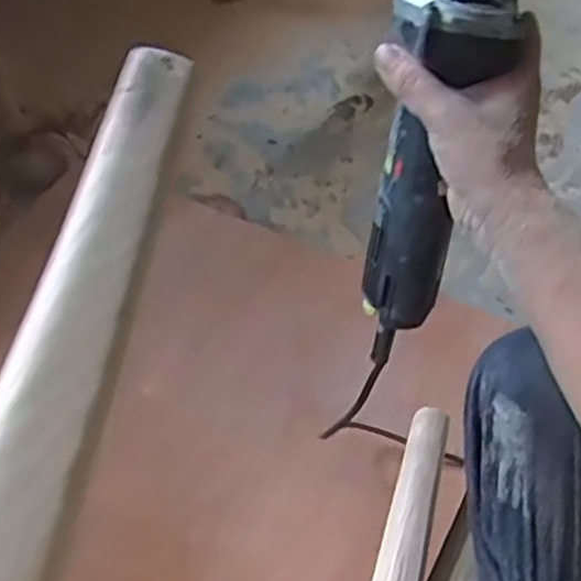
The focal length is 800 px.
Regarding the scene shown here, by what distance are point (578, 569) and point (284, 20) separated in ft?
4.275

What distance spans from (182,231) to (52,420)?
790 millimetres

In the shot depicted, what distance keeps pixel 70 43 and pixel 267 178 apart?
74.4 centimetres

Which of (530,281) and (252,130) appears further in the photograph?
(252,130)

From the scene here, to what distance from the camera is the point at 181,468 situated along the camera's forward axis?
93.6cm

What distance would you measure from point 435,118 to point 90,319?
9.24 inches

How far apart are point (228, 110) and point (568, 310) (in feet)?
3.192

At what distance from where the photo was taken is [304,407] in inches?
38.31

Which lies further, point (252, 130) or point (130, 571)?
point (252, 130)

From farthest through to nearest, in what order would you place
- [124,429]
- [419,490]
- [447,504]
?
[124,429], [447,504], [419,490]

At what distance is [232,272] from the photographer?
1.067 m

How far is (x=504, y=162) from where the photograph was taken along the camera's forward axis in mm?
442

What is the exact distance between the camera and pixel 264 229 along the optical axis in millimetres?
1137

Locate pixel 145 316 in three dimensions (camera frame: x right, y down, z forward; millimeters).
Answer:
(-177, 32, 1013)

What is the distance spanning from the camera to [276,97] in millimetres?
1376

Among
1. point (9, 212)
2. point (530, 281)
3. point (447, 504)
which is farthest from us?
point (9, 212)

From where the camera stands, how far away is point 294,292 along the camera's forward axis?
3.487 ft

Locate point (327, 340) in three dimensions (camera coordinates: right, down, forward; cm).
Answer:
(4.7, 6.4, 102.2)

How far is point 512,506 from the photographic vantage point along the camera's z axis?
0.469 meters

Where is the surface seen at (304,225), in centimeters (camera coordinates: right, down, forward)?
(2.1, -9.6, 118.0)

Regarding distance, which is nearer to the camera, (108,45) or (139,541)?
(139,541)

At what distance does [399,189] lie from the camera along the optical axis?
1.654ft

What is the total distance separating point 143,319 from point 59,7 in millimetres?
985
